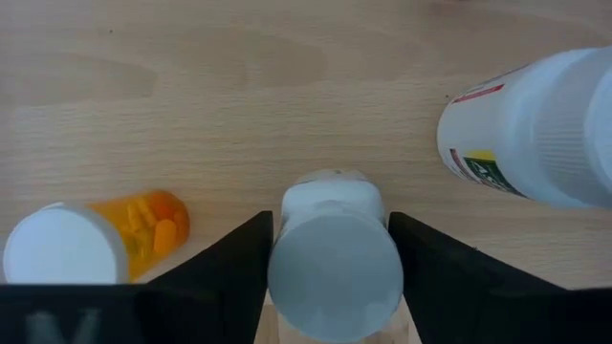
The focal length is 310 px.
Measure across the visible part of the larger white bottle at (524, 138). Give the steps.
Actual size ≈ 4.4 cm
Edges: (524, 66), (524, 197)
Size in the image = 197 - 66 = 131 px
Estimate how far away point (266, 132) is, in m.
0.170
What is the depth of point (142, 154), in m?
0.176
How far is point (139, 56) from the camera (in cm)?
17.2
